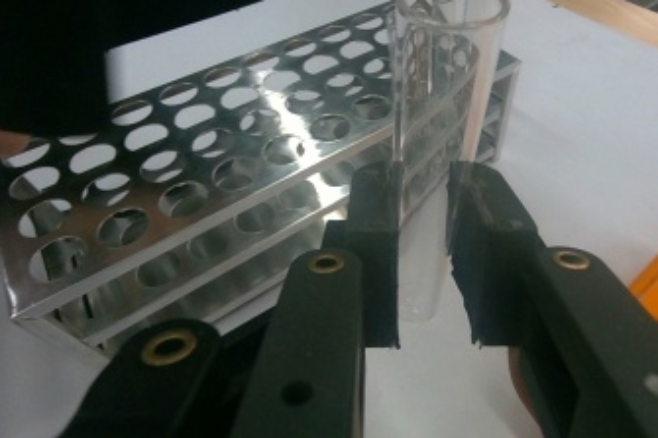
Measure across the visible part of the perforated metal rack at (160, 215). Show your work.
Physical size ≈ 11.7 cm
Edge pixels: (172, 83), (252, 297)
Apparent size = sqrt((252 - 172)^2 + (297 - 83)^2) = 228 px
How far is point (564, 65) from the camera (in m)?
0.35
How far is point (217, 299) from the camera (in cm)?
20.4
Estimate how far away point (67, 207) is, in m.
0.17
